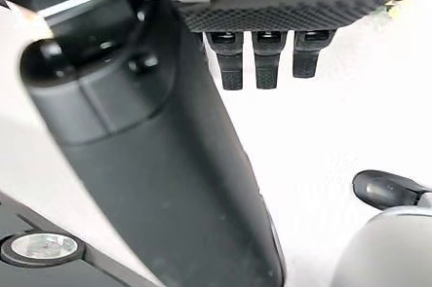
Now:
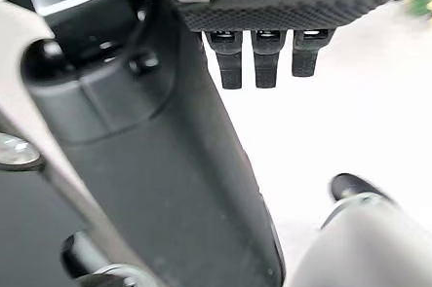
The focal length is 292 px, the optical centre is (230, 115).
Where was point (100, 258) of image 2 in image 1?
out of view
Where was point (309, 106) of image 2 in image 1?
[310, 121]
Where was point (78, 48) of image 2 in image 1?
on the gripper
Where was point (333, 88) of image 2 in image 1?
[325, 99]
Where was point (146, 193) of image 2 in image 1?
on the gripper
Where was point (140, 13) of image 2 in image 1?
on the gripper
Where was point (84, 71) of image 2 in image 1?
on the gripper
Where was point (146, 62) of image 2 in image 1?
on the gripper
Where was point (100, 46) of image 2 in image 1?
on the gripper
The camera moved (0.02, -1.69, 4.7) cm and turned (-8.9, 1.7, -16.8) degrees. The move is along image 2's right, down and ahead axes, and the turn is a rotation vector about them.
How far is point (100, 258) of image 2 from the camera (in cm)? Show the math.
Same point in image 1: out of view, so can't triangulate
Estimated depth ≈ 58.0 cm
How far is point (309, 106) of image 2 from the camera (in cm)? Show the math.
Same point in image 1: (310, 121)
Lens distortion: small
Corrected for the turn = (310, 121) rotated by (8.9, -1.7, 16.8) degrees = (303, 98)
Shift in y = 98 − 106 = -8 px, too small to triangulate
Estimated depth ≈ 52.3 cm
